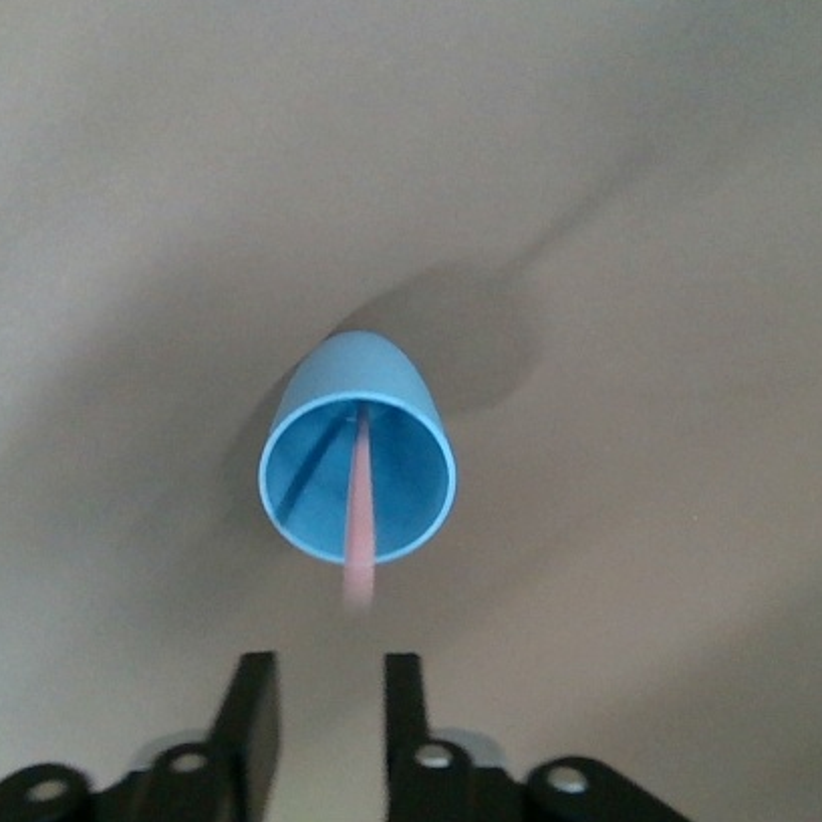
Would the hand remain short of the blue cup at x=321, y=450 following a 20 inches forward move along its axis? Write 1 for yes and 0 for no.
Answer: 0
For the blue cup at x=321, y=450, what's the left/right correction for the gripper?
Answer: 0.6 inches left
